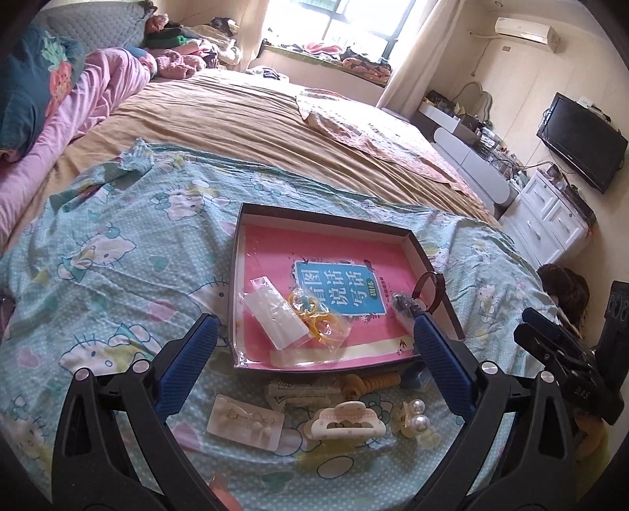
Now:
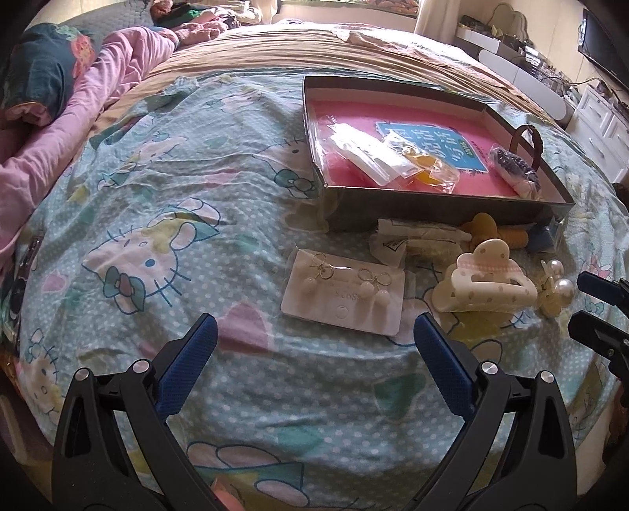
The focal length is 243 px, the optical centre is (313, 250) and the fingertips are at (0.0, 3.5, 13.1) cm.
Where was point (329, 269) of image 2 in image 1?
[235, 413]
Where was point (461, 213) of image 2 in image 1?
[335, 375]
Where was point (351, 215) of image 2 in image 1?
[252, 376]
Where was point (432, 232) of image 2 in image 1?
[306, 392]
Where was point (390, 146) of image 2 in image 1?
[295, 305]
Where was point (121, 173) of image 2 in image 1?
[79, 269]
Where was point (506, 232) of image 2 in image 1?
[377, 379]
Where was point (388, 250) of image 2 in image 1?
[275, 401]
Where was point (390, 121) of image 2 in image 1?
[309, 259]
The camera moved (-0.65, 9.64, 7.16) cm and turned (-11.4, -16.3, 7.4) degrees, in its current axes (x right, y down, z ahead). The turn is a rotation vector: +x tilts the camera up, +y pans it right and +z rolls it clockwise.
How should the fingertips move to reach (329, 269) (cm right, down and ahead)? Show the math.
Match in image 1: (235, 413)
Lens distortion: too large to triangulate
Depth: about 13.1 cm
Right of the camera = (x - centre x) * depth / focal length = (329 - 313) * 13.1 / 243 = 0.9 cm
Down from the camera = (y - centre y) * depth / focal length = (269 - 250) * 13.1 / 243 = 1.0 cm
Offset = (right, down, depth) - fingertips = (0.9, 1.0, 13.1) - (0.0, 3.5, 13.1) = (0.9, -2.5, 0.0) cm
Between the fingers? no
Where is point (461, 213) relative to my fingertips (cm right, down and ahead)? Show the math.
Match in image 1: (335, 375)
Lens distortion: too large to triangulate
Depth: about 14.4 cm
Right of the camera: about 10.2 cm
Down from the camera: about -2.6 cm
Offset = (right, down, depth) - fingertips = (10.2, -2.6, 14.4) - (0.0, 3.5, 13.1) = (10.2, -6.1, 1.3) cm
Between the fingers? no
